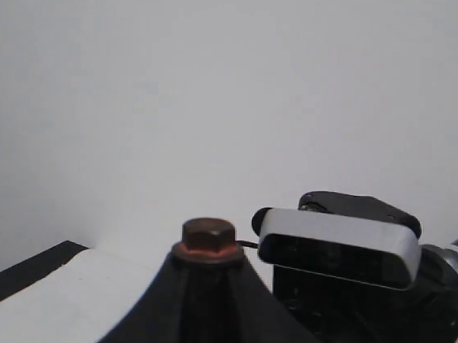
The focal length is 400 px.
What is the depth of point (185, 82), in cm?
69.5
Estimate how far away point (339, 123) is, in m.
0.616
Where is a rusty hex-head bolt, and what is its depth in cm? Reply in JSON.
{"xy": [206, 234], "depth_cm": 10.4}
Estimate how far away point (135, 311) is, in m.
0.083
